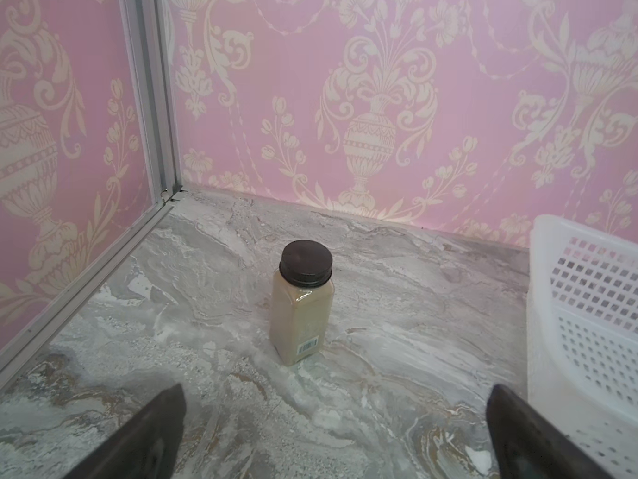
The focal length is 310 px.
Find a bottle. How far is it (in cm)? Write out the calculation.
Pixel: (303, 307)
Edges: (295, 363), (308, 239)
Span in the image = √((308 − 295)² + (363 − 239)²) = 125 px
Physical span ≈ 11.1 cm
Distance from the camera = focal length × physical span / span in the image = 310 × 11.1 / 125 = 27.5 cm
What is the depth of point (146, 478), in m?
0.080
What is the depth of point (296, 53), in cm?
43.4
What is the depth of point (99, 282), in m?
0.336
